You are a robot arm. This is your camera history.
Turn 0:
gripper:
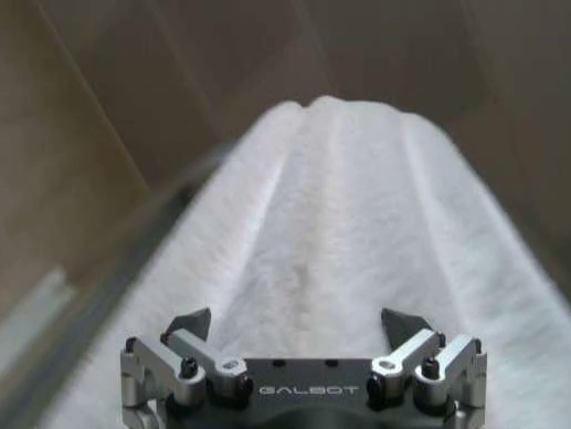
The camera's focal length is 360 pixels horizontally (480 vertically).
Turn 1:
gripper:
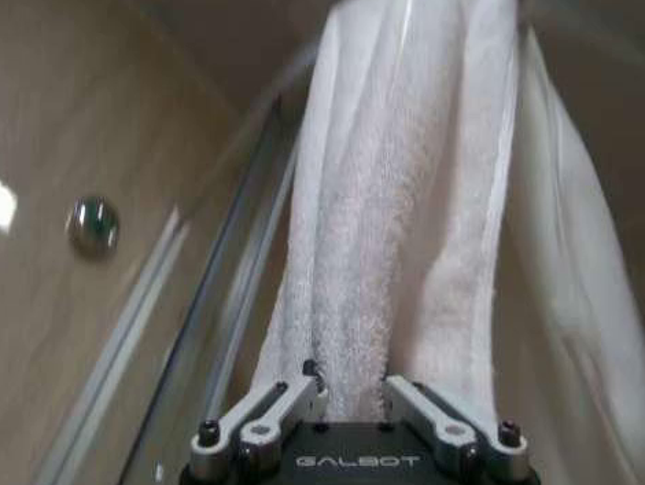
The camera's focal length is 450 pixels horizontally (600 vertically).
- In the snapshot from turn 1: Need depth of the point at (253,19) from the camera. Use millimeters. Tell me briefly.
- It's 1097 mm away.
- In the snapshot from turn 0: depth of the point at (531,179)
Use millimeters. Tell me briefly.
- Approximately 804 mm.
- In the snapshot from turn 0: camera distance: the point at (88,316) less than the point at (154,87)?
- Yep.
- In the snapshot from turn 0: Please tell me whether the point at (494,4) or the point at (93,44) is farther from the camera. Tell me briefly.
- The point at (93,44), it's more distant.
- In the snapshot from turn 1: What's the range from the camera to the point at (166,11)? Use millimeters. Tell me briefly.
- About 1139 mm from the camera.
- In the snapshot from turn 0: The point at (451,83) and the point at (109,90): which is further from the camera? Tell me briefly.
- The point at (109,90), I'd say.
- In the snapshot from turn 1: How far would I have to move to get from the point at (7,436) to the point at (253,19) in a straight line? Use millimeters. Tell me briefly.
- Roughly 822 mm in a straight line.
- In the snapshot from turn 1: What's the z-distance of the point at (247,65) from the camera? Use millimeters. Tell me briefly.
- Roughly 1172 mm.
